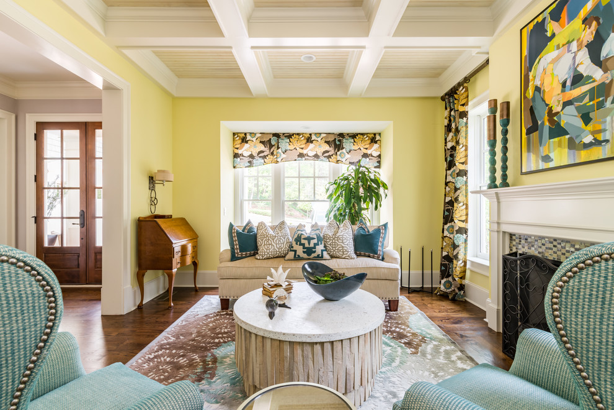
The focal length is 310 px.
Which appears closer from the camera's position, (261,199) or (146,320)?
(146,320)

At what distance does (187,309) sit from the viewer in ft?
11.1

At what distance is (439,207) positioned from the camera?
4.35m

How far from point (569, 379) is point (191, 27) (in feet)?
11.2

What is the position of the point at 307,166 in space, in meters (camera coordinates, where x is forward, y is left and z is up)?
(5.18, -0.02, 0.65)

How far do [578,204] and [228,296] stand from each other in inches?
118

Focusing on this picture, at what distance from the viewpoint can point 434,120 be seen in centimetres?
434

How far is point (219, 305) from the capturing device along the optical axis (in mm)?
3451

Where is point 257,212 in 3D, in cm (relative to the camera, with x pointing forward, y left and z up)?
(518, 82, -13)

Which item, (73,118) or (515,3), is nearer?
(515,3)

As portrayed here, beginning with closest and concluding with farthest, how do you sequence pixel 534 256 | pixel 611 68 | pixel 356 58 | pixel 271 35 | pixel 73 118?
pixel 611 68 → pixel 534 256 → pixel 271 35 → pixel 356 58 → pixel 73 118

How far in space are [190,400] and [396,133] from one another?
4097 millimetres

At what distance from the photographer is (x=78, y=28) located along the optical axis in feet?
8.55

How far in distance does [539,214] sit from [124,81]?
3.94 meters

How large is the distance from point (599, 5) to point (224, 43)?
275 cm

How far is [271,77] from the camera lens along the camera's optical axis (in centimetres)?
415

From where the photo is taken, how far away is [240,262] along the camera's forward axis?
11.2 feet

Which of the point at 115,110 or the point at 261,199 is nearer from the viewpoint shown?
the point at 115,110

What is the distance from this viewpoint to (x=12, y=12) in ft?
6.57

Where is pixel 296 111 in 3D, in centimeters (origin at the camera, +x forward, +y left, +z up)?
(439, 15, 132)

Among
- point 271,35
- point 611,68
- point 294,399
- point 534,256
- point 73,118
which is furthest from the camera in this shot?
point 73,118

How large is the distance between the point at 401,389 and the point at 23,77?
17.9 ft

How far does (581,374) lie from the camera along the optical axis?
653 mm
